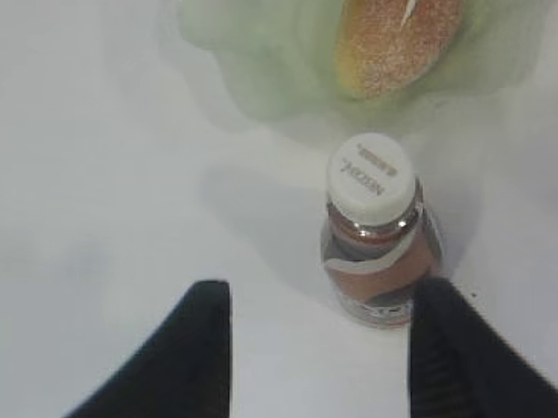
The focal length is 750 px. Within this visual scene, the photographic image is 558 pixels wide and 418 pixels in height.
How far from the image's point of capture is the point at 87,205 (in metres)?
0.463

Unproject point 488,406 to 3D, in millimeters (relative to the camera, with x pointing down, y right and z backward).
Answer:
(21, 23, -83)

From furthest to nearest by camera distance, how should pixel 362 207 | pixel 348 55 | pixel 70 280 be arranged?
pixel 70 280
pixel 348 55
pixel 362 207

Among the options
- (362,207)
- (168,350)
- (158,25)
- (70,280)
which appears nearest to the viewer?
(168,350)

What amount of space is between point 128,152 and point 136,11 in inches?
4.21

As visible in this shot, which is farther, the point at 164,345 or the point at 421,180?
the point at 421,180

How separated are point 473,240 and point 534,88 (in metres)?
0.103

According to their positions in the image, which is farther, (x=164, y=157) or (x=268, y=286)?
(x=164, y=157)

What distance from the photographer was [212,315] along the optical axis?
0.106 meters

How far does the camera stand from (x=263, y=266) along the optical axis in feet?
1.415

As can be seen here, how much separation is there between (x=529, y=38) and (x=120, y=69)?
0.866 feet

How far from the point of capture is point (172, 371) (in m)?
0.091

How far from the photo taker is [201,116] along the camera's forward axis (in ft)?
1.546

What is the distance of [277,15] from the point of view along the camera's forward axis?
48.2 cm

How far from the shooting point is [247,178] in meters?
0.451

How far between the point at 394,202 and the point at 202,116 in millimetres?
235

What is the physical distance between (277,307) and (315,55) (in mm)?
161

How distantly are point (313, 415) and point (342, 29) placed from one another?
0.692ft

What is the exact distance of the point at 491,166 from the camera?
1.405 feet

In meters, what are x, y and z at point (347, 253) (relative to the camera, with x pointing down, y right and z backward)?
(0.018, 0.028, -0.308)

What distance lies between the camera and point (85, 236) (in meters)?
0.457

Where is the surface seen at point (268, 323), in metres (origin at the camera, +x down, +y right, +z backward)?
(0.062, -0.006, -0.420)

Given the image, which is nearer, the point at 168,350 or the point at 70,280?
the point at 168,350
